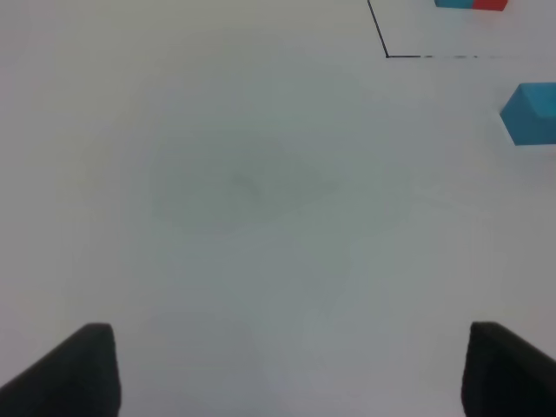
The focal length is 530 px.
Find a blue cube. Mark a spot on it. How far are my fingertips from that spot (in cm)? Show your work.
Where the fingertips would meet: pixel (297, 340), depth ~ 12.4 cm
Blue cube: pixel (530, 113), depth ~ 44.7 cm
Forward = object depth - fingertip depth = 44.7 - 12.4 = 32.3 cm
Right of the fingertips ~ 20.5 cm
Down from the fingertips ~ -11.3 cm
Distance = sqrt(forward**2 + right**2 + down**2) = sqrt(32.3**2 + 20.5**2 + (-11.3)**2) = 39.9 cm
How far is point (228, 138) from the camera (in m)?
0.445
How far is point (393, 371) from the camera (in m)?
0.339
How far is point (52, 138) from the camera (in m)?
0.425
